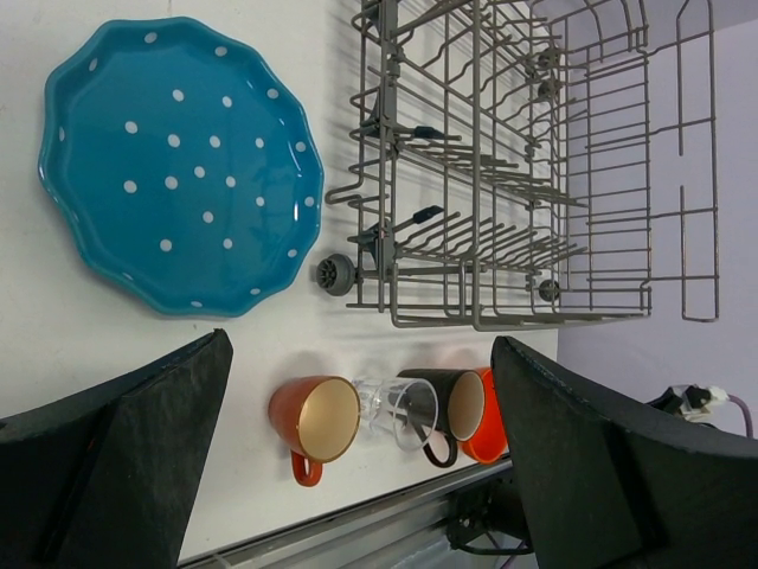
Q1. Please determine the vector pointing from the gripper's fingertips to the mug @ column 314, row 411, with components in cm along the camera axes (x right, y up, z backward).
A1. (-4.1, -7.4, -19.4)

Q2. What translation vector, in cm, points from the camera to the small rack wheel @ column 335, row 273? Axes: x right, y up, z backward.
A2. (-3.4, 1.2, -38.4)

